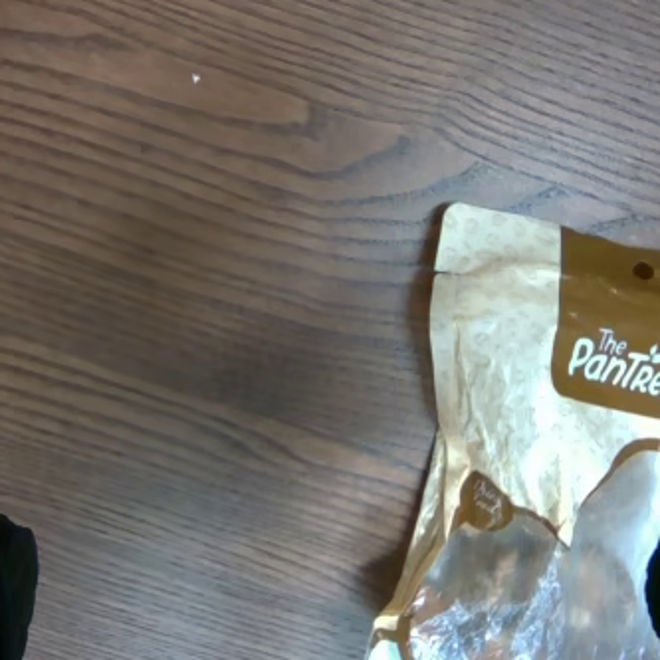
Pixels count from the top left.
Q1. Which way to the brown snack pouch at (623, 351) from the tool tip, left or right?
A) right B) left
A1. A) right

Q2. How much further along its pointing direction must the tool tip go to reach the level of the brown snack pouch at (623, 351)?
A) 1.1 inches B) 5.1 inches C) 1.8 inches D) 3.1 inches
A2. B) 5.1 inches

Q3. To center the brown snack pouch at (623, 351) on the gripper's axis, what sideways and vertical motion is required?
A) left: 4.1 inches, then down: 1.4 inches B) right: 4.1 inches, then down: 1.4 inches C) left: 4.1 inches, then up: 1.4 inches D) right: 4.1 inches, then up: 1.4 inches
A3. B) right: 4.1 inches, then down: 1.4 inches

